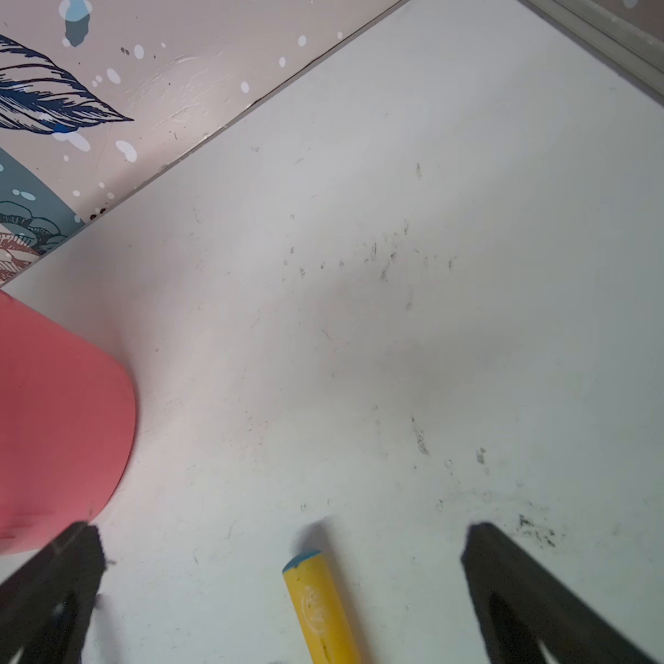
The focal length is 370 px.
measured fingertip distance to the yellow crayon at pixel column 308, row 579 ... 13.3 cm
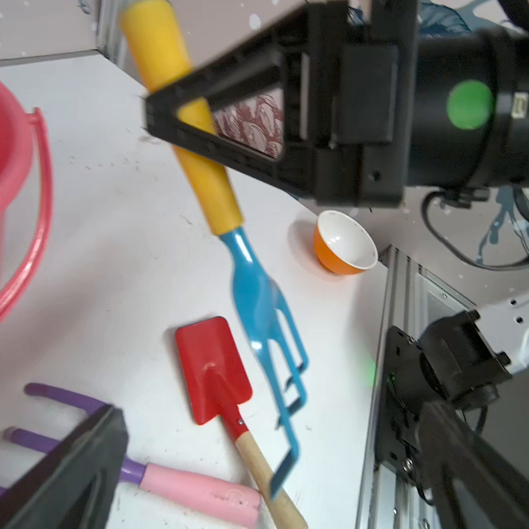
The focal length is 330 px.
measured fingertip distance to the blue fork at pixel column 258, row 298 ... 7.1 cm
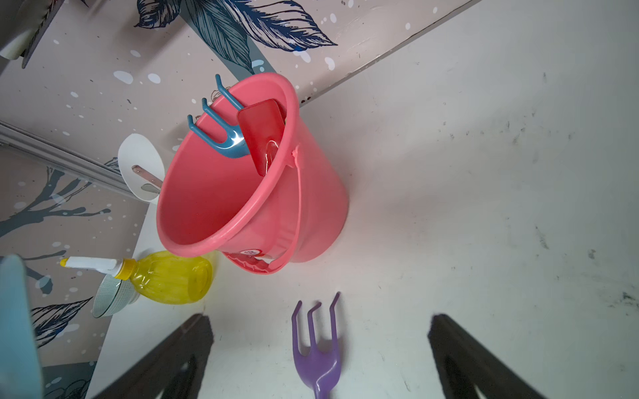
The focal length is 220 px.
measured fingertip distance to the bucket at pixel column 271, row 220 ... 13.8 cm
